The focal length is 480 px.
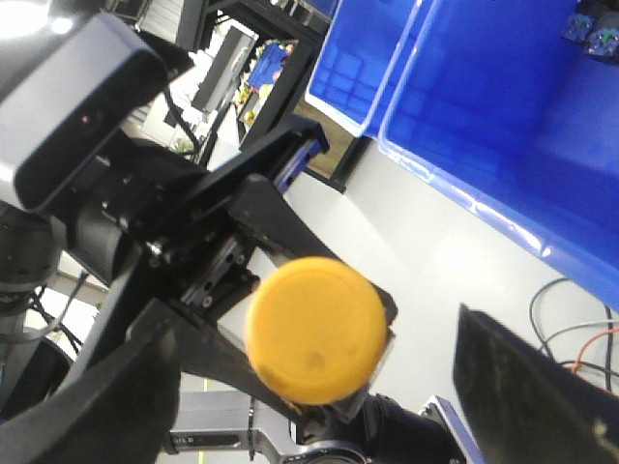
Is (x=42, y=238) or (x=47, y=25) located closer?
(x=47, y=25)

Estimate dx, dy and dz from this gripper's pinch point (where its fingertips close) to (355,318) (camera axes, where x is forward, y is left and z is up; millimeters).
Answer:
(7, -10, 7)

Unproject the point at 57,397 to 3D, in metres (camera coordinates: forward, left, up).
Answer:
(0.080, 0.041, -0.029)

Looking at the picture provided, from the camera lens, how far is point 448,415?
1.655 ft

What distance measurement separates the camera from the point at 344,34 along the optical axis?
2.992 feet

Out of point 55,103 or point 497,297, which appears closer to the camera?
point 55,103

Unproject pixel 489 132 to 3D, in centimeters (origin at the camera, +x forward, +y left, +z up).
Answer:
(50.5, -19.3, 9.3)

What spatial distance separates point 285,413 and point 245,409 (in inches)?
11.95

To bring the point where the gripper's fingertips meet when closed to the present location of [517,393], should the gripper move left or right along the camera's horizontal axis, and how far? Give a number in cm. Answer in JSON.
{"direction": "right", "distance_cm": 3.5}

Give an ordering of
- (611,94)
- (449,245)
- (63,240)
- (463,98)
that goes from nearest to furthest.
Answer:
(63,240)
(611,94)
(463,98)
(449,245)

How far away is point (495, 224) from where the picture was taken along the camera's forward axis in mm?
287

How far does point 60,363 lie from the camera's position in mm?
474

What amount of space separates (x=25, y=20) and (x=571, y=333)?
141.6 cm

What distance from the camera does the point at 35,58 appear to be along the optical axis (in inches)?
6.81

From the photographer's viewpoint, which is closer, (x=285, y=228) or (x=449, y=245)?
(x=285, y=228)

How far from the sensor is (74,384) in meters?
0.086

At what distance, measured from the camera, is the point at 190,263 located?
0.200 metres

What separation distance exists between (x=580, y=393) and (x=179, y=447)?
0.429 meters

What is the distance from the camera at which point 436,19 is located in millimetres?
457

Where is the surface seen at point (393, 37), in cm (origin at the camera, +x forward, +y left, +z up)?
(92.9, -16.8, 35.6)

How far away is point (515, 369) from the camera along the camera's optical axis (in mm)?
87

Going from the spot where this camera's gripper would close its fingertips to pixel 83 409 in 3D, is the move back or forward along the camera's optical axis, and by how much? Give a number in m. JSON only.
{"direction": "back", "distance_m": 0.040}

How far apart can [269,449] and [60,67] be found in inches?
14.23

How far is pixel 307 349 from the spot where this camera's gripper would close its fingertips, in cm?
0.6

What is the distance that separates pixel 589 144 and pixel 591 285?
29.3 cm

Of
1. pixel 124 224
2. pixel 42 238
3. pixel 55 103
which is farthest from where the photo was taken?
pixel 42 238

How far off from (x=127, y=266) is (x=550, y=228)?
207mm
